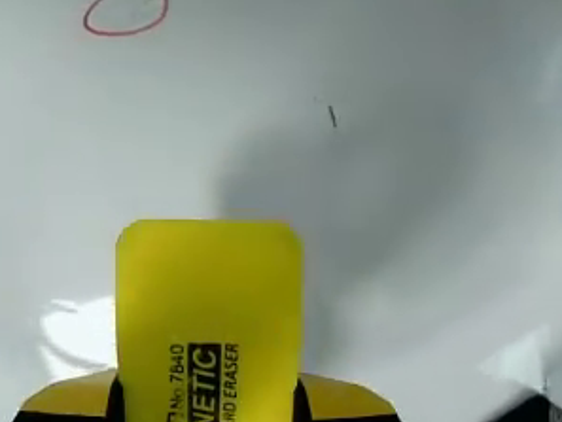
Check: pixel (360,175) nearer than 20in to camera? Yes
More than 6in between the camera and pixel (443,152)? Yes
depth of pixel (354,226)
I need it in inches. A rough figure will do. Around 7in.
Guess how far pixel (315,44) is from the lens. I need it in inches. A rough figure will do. Somewhere near 7in.
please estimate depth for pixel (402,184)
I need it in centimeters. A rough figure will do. Pixel (402,184) sits about 18cm away.
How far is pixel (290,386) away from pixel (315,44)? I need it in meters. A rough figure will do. It comes to 0.15m.
